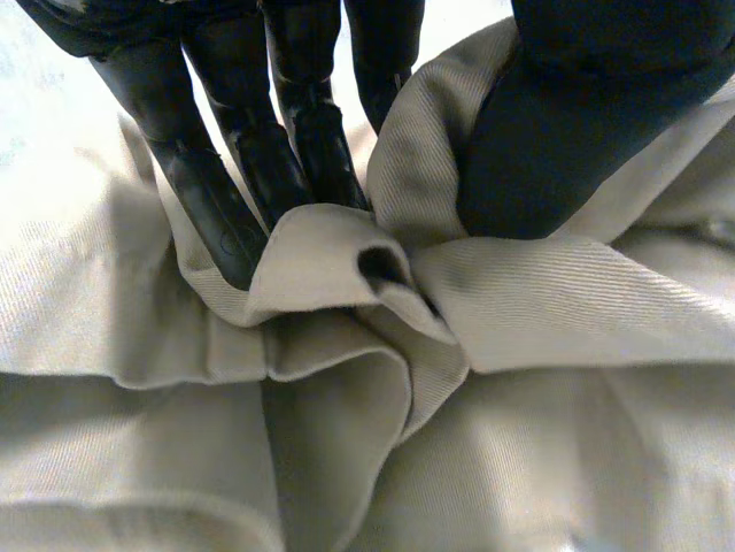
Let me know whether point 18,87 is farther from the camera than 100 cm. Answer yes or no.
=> No
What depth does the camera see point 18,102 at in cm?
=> 54.5 cm
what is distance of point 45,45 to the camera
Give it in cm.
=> 53.2 cm
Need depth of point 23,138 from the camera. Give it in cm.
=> 55.5 cm
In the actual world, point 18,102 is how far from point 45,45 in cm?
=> 7.7 cm
